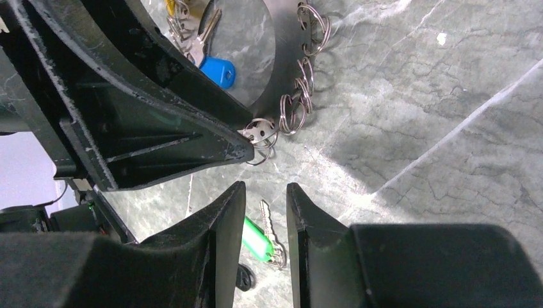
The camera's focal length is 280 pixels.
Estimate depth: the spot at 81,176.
About 14.1 centimetres.

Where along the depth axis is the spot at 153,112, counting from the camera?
About 13.8 centimetres.

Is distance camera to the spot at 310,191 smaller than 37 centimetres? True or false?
True.

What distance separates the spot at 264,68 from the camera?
About 19.1 centimetres.

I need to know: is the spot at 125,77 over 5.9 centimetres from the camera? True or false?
True.

